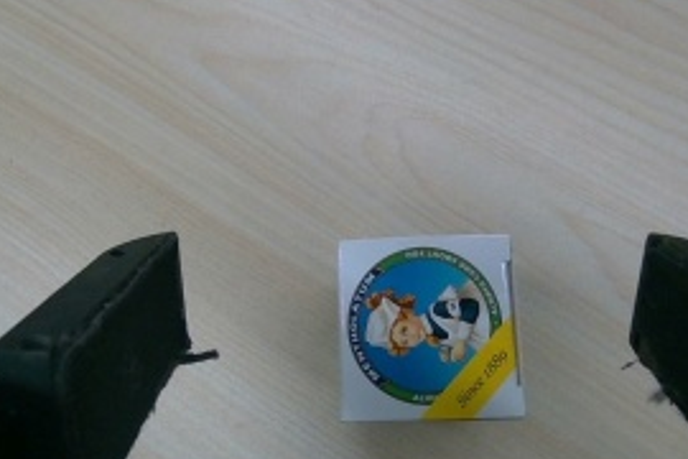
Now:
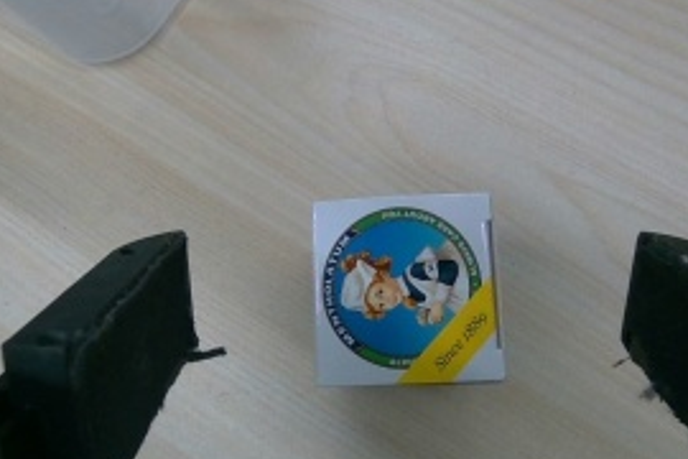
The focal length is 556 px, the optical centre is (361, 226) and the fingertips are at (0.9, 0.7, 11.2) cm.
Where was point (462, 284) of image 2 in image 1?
[483, 322]
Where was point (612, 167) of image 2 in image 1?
[621, 206]
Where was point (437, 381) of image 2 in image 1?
[458, 417]
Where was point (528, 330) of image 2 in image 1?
[542, 366]
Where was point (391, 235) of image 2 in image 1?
[414, 274]
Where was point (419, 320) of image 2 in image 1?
[441, 357]
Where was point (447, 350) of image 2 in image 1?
[468, 387]
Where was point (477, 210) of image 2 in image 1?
[498, 251]
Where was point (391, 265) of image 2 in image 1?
[415, 303]
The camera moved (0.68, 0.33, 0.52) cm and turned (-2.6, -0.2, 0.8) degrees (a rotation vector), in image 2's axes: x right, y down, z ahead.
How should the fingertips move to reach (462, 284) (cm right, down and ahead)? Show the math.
In image 1: (483, 322)
Lens distortion: small
Without the rotation = (483, 322) rotated by (2.6, 0.2, -0.8) degrees = (485, 295)
Shift in x = 485 − 462 = 23 px
Pixels from centre = 485 − 361 = 124 px
Depth = (focal length × move right − pixels from centre × move ahead) / shift = (556 × 0.68 − 124 × 0.52) / 23 = (378.08 − 64.48) / 23 = 313.6 / 23 = 13.6 cm
Right of the camera = (x − centre x) × depth / focal length = (462 − 361) × 13.6 / 556 = 2.5 cm
Down from the camera = (y − centre y) × depth / focal length = (284 − 226) × 13.6 / 556 = 1.4 cm
Offset = (right, down, depth) − fingertips = (2.5, 1.4, 13.6) − (0.9, 0.7, 11.2) = (1.6, 0.7, 2.4) cm
Between the fingers? no
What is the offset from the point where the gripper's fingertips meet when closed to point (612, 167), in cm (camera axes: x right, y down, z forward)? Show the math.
In image 1: (621, 206)
Lens distortion: small
Without the rotation = (621, 206) rotated by (2.6, 0.2, -0.8) degrees = (624, 177)
Shift in x = 624 − 612 = 12 px
Pixels from centre = 624 − 361 = 263 px
Depth = (focal length × move right − pixels from centre × move ahead) / shift = (556 × 0.68 − 263 × 0.52) / 12 = (378.08 − 136.76) / 12 = 241.32 / 12 = 20.1 cm
Right of the camera = (x − centre x) × depth / focal length = (612 − 361) × 20.1 / 556 = 9.1 cm
Down from the camera = (y − centre y) × depth / focal length = (167 − 226) × 20.1 / 556 = -2.1 cm
Offset = (right, down, depth) − fingertips = (9.1, -2.1, 20.1) − (0.9, 0.7, 11.2) = (8.2, -2.8, 8.9) cm
Between the fingers? no
